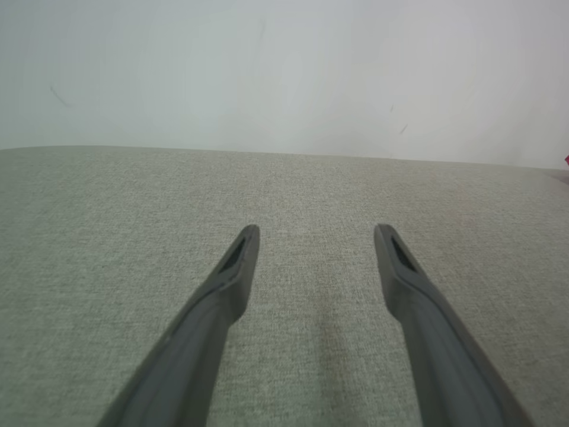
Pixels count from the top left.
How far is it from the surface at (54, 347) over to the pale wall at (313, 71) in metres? 0.45 m
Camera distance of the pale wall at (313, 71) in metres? 0.45 m
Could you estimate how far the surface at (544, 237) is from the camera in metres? 0.22 m
